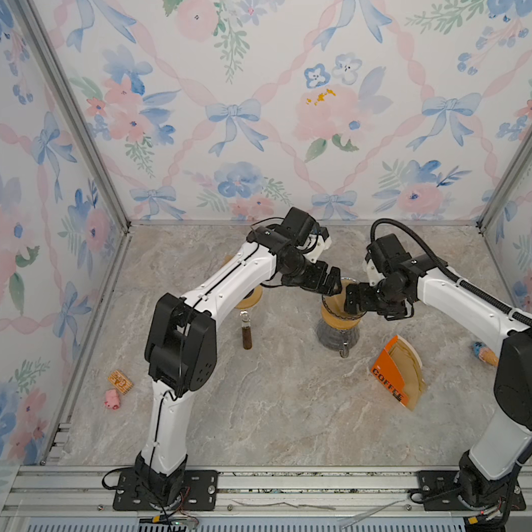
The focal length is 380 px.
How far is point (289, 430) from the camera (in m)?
0.837
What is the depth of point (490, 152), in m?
1.085
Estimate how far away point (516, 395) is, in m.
0.495
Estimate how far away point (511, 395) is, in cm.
50.4
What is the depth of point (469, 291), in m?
0.581
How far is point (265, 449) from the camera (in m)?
0.811
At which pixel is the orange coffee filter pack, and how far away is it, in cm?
(399, 370), 86.5 cm
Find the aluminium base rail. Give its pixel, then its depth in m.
(348, 498), 0.752 m
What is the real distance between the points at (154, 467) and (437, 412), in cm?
61.5
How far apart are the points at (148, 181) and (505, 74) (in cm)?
100.9
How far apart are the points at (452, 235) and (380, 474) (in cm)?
77.6
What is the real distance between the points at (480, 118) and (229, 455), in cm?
104.5
